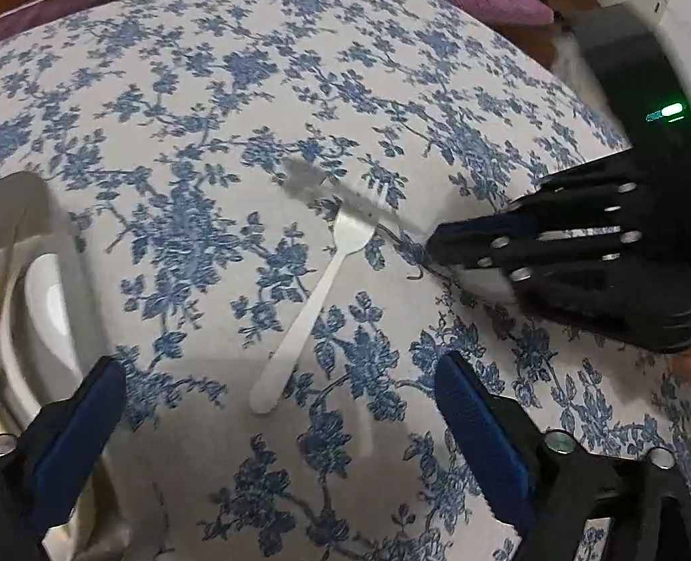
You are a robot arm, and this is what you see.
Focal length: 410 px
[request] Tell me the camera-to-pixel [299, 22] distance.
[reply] 39.9 centimeters
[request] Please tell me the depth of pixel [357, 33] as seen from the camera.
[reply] 40.0 centimeters
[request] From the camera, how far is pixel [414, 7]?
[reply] 47.6 centimeters
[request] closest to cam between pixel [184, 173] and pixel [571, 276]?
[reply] Pixel [571, 276]
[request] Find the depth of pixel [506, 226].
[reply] 19.5 centimeters
